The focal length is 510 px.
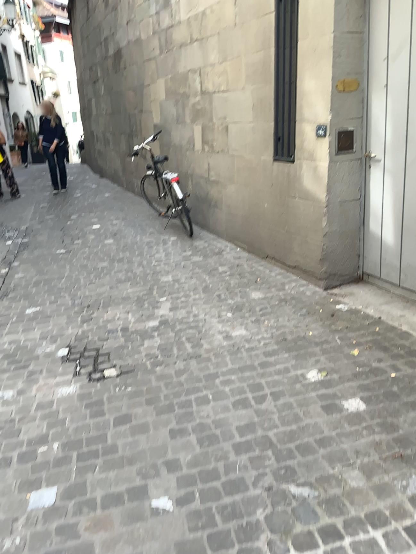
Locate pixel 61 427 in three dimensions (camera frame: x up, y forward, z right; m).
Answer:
(-0.76, 2.58, -0.74)

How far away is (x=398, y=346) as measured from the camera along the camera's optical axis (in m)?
3.03

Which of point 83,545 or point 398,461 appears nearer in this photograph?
point 83,545

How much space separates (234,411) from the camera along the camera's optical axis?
2556 millimetres

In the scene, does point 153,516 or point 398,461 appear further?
point 398,461

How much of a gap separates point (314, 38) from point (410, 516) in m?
3.19

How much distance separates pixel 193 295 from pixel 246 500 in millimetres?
2321

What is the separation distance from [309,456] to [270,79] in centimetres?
325

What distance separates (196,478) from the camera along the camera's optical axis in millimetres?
2126

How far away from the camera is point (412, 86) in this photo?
3219 mm

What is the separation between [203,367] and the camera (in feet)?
9.89

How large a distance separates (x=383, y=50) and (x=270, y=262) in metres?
2.06

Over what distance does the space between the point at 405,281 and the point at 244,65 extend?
245 cm

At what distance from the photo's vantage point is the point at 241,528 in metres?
1.85

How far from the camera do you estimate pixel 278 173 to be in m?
4.39

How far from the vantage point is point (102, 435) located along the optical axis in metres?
2.48

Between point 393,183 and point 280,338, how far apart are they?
1371 mm

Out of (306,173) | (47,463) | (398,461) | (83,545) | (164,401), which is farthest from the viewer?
(306,173)

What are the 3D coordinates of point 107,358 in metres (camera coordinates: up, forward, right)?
(-0.52, 3.26, -0.64)

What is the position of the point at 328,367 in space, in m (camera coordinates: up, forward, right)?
(-0.51, 2.87, 0.68)

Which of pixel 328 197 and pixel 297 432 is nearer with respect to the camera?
pixel 297 432

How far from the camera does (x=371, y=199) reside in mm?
3844

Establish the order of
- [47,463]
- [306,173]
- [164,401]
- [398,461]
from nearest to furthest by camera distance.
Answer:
[398,461]
[47,463]
[164,401]
[306,173]
